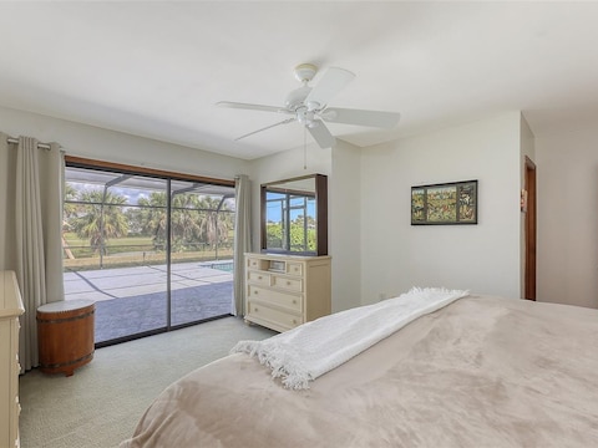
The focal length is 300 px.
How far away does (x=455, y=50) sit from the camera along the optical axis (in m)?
1.95

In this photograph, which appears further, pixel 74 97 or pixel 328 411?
pixel 74 97

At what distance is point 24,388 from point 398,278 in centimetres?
392

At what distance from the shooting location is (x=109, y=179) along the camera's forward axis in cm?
375

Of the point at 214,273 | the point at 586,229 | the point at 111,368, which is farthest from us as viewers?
the point at 214,273

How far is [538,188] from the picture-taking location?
12.4 feet

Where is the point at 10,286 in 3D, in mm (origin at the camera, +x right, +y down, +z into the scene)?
(-1855, 404, 1857)

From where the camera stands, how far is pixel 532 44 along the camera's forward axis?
6.21 ft

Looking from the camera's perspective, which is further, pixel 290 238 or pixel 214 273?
pixel 214 273

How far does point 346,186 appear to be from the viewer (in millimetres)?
4054

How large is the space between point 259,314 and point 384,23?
3.50 meters

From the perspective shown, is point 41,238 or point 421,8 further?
point 41,238

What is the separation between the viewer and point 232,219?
4.92m

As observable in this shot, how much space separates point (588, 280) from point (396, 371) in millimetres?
3653

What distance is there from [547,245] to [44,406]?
5.30m

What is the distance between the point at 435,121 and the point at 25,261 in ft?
14.2

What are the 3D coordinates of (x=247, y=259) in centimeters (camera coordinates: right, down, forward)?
(-76, 51, 429)

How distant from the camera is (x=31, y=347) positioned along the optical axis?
2753 millimetres

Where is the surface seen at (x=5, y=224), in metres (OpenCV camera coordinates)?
(-2.70, 0.01, 2.65)

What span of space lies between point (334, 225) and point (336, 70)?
96.6 inches

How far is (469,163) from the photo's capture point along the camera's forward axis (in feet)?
10.9

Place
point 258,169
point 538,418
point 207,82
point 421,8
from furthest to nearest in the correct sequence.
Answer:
point 258,169 → point 207,82 → point 421,8 → point 538,418

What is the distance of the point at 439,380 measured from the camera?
1.17 metres
